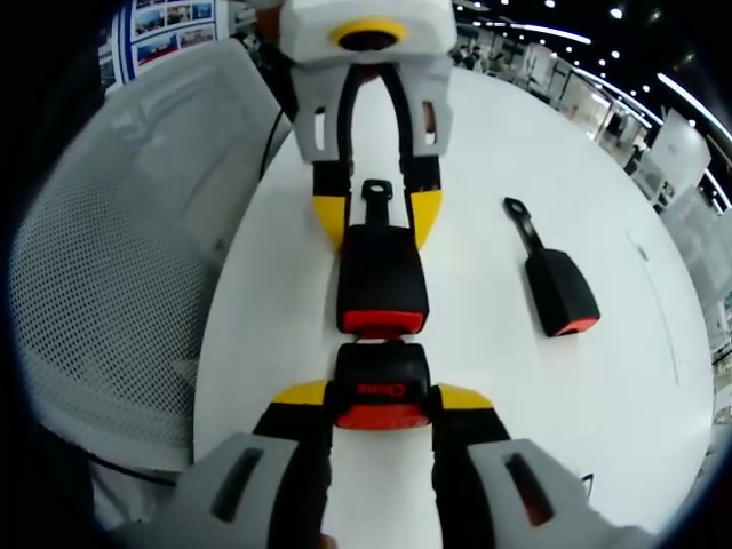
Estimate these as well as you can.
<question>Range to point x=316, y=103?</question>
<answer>109 mm.</answer>
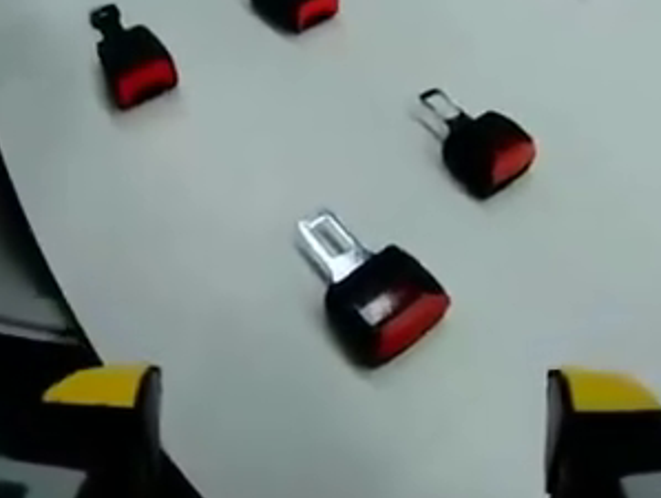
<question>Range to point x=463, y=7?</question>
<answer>388 mm.</answer>
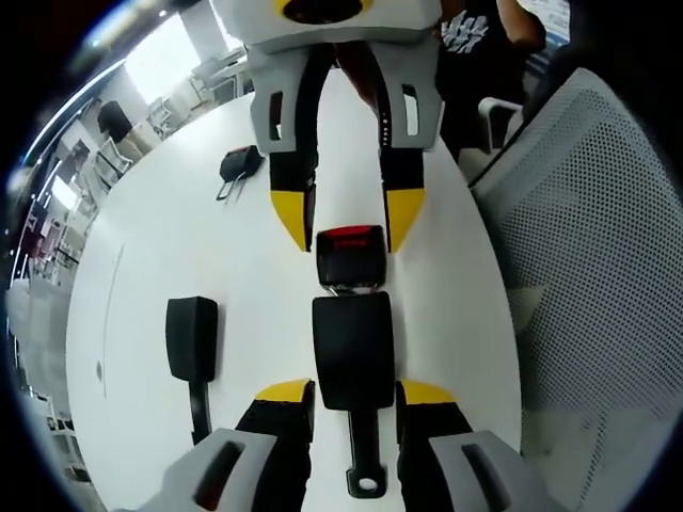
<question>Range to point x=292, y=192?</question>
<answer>122 mm.</answer>
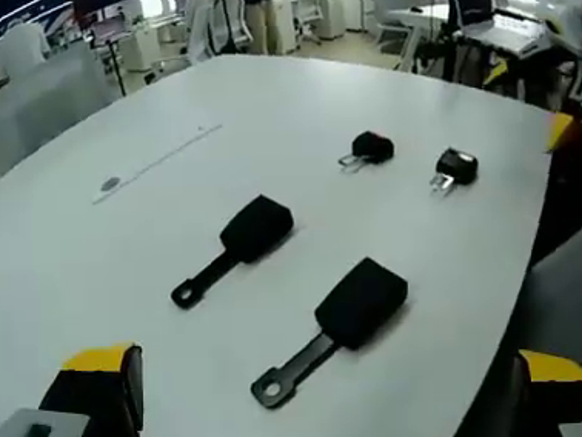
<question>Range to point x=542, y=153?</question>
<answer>411 mm.</answer>
